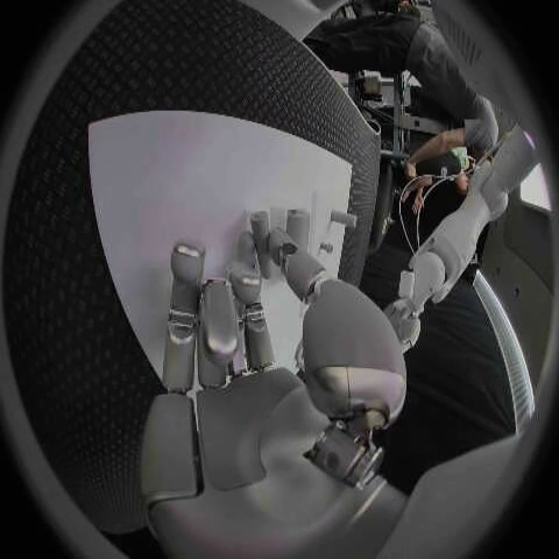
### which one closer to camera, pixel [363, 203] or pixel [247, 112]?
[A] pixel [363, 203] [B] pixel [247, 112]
[B] pixel [247, 112]

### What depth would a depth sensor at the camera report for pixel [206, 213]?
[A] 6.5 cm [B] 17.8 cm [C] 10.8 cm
[C] 10.8 cm

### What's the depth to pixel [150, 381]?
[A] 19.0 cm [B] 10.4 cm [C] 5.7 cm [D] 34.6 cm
[B] 10.4 cm

